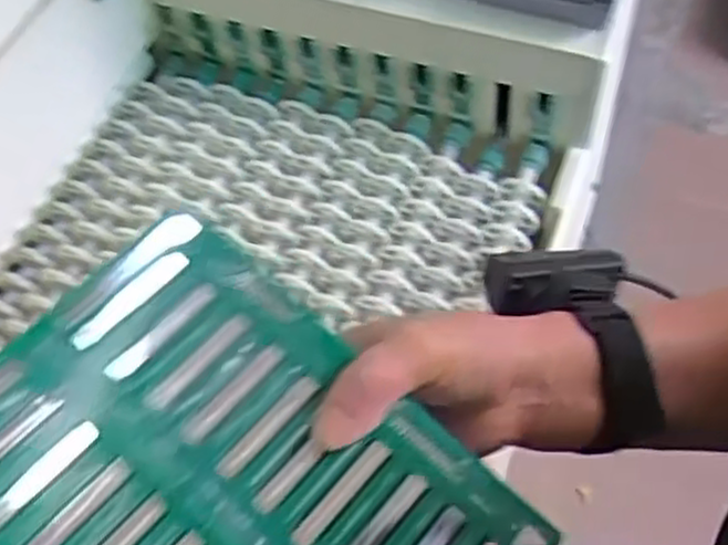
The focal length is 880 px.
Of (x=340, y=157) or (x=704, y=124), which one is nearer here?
(x=340, y=157)

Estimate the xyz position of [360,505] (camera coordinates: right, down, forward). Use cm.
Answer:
(-0.1, 8.8, 33.8)

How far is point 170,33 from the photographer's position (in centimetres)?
79.9

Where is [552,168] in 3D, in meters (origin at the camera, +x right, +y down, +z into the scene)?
(0.156, -0.086, 0.720)

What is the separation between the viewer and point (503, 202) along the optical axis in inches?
27.47

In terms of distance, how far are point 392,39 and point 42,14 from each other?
28.3cm

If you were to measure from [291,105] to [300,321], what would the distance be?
1.418 feet

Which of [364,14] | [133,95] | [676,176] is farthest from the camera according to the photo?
[676,176]

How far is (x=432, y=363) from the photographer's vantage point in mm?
357

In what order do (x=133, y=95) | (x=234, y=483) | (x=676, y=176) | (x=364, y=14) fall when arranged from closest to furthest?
(x=234, y=483), (x=364, y=14), (x=133, y=95), (x=676, y=176)

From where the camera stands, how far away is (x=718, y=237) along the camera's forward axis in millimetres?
1669

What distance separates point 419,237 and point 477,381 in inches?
12.84

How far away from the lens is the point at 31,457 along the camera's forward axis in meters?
0.330

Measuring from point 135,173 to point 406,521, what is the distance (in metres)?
0.495

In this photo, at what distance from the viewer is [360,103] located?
0.759m

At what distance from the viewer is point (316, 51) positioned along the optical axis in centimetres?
74.8

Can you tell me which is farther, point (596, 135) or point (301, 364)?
point (596, 135)

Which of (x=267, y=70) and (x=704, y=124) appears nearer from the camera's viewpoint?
(x=267, y=70)

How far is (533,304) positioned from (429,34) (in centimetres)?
33.6

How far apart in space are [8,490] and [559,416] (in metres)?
0.224

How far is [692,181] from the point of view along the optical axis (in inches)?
63.71

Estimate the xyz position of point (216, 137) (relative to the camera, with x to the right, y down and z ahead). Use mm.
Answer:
(-127, -116, 759)

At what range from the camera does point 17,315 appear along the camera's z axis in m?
0.682
